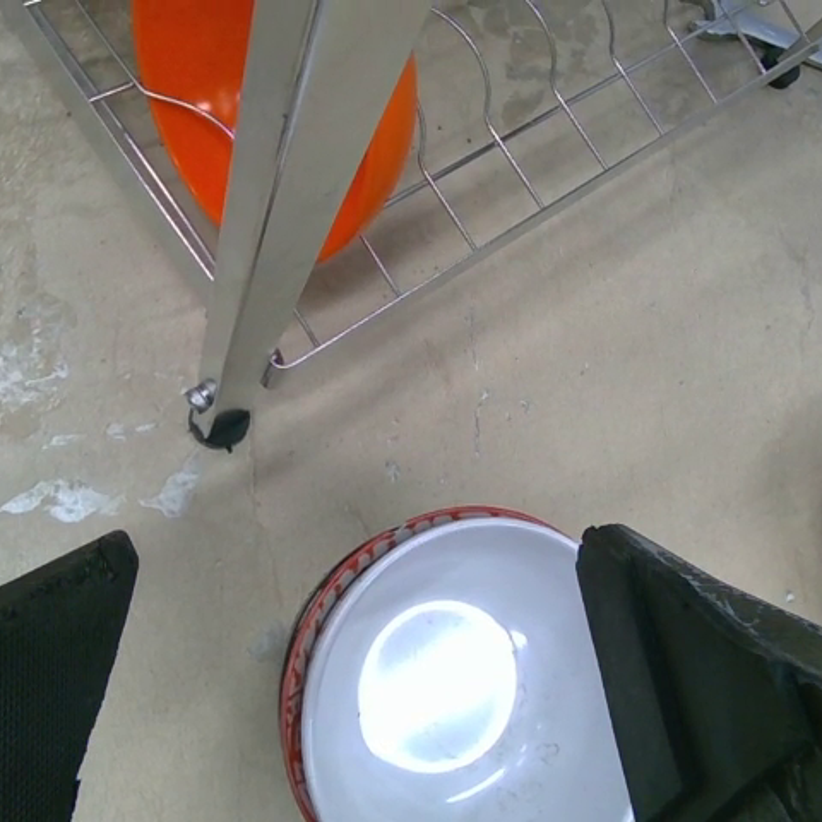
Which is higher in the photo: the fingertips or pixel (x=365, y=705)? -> the fingertips
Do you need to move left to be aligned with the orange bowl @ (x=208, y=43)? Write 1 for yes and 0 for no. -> 1
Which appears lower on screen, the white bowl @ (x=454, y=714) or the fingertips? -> the white bowl @ (x=454, y=714)
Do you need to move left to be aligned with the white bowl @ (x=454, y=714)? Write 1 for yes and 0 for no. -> 0
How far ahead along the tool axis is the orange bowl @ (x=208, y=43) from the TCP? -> 17.5 centimeters
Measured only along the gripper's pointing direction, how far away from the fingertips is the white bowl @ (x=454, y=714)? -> 1.2 centimeters
